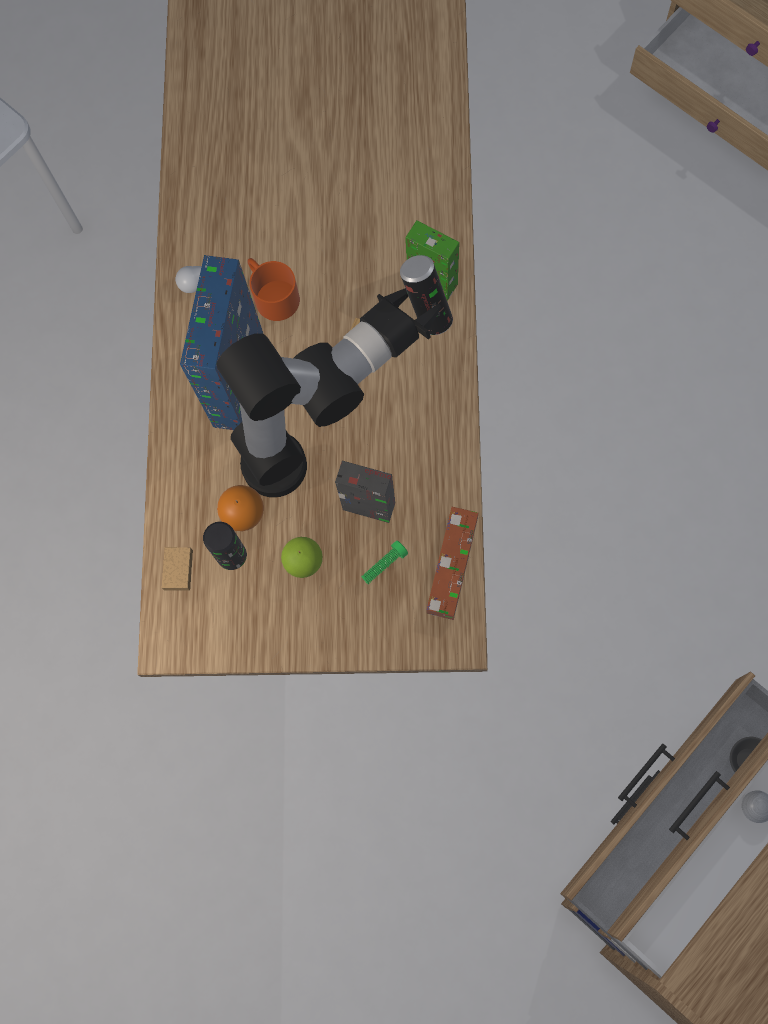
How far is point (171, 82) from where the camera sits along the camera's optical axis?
92.27 inches

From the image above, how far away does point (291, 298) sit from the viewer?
2145 millimetres

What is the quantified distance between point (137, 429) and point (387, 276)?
104.3 cm

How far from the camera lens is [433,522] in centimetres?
208.4

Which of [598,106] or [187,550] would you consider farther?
[598,106]

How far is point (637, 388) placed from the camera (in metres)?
2.99

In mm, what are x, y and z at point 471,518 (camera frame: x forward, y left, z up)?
(2045, -149, -11)

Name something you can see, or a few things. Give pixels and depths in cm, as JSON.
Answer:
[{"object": "can", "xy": [426, 291], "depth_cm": 181.3}, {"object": "box", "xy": [436, 250], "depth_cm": 204.3}]

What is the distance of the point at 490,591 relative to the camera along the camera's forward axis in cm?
286.8

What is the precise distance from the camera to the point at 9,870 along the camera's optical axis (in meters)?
2.74

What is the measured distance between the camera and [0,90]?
129.92 inches

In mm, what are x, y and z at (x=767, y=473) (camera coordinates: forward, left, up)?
(2918, -932, 94)

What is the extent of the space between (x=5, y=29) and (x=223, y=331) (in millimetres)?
1988

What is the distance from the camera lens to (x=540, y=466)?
2.95m

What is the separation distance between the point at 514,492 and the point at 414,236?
39.85 inches

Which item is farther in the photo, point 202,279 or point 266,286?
point 266,286

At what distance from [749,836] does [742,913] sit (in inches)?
7.48

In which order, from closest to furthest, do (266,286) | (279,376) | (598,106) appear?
(279,376) < (266,286) < (598,106)
